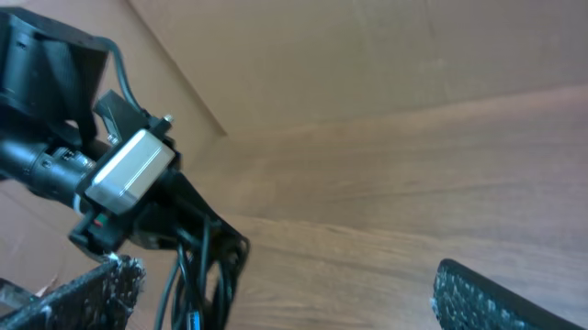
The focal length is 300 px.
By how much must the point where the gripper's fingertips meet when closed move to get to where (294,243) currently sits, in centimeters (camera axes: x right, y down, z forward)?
(0.7, 13.3, 52.8)

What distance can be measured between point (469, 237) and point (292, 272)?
1.018ft

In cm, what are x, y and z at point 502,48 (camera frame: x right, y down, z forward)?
(42.0, -23.0, 58.7)

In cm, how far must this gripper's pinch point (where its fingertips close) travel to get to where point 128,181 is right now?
13.2

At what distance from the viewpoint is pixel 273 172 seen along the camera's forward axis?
856 mm

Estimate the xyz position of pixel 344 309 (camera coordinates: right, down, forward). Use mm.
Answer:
(85, 233, 472)

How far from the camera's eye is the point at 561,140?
1.643 feet

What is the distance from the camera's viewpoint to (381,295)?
0.460 m

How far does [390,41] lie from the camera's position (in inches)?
26.55

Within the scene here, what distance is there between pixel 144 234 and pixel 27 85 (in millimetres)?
129

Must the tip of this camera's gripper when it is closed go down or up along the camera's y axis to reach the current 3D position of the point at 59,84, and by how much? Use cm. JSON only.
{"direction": "up", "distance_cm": 9.0}

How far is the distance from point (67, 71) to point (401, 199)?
539 mm

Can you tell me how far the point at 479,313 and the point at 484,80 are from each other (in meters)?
0.717

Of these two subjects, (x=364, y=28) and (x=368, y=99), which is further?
(x=368, y=99)

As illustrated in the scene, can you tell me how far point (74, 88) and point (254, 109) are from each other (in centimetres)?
84.5

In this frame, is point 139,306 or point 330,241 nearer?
point 330,241

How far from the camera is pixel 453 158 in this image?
58.6cm

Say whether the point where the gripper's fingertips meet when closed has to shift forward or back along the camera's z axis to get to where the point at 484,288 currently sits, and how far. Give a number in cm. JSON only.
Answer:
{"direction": "back", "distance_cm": 2.2}

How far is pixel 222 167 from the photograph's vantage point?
1035mm

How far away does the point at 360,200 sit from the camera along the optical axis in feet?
2.043

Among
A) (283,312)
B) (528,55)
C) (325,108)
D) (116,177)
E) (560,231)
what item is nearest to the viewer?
(116,177)

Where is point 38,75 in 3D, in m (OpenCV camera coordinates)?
(-0.172, -0.060, 0.200)

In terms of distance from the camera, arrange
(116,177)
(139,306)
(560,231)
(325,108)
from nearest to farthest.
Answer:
(116,177), (560,231), (139,306), (325,108)

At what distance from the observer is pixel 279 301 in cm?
54.0

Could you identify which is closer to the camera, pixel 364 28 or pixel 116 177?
pixel 116 177

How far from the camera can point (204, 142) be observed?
1.213 metres

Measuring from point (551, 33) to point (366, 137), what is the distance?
40.1 cm
